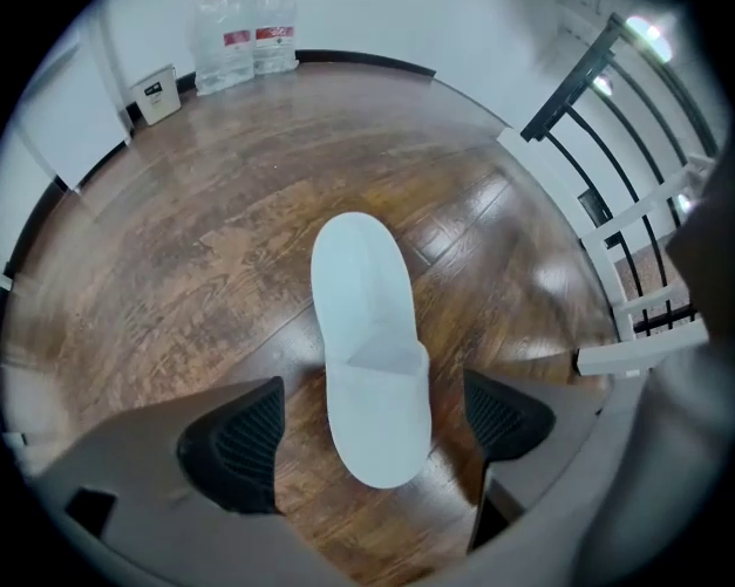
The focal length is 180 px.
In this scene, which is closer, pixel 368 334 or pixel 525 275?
pixel 368 334

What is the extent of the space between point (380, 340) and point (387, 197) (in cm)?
23.3

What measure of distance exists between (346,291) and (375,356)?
8.1cm

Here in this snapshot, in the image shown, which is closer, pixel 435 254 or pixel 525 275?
pixel 435 254

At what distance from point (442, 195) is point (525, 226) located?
0.302 meters

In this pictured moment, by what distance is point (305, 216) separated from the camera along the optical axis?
23.5cm

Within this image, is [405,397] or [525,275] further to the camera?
[525,275]

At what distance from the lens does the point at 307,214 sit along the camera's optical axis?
236 millimetres

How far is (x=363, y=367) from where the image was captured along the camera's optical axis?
184 mm

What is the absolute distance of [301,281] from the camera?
0.686ft

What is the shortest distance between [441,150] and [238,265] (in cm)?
54.5

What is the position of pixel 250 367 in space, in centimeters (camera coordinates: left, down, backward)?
(13.1, 8.3, -17.0)

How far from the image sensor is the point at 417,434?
0.172 metres

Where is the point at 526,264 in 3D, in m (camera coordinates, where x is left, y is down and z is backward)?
(-0.374, -0.068, -0.326)

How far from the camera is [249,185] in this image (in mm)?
231

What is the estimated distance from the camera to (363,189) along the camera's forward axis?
0.894ft

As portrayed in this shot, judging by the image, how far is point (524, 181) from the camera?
20.22 inches
